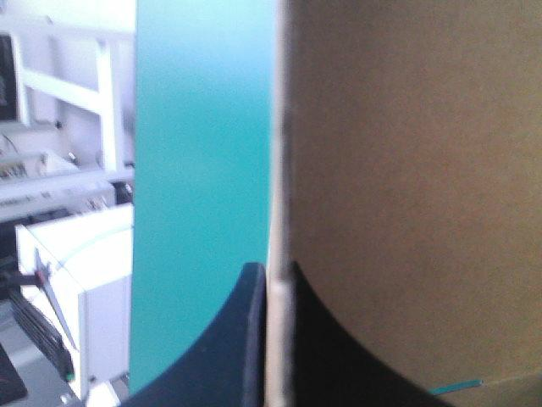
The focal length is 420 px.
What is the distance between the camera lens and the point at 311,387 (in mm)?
62

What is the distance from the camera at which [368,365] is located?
69 millimetres

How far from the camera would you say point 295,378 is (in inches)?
2.60

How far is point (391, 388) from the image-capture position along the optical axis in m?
0.06

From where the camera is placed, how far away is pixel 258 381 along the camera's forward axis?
2.56 inches

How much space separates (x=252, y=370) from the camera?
68mm

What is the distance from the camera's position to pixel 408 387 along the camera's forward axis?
62mm

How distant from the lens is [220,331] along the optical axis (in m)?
0.08

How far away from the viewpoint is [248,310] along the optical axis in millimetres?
88
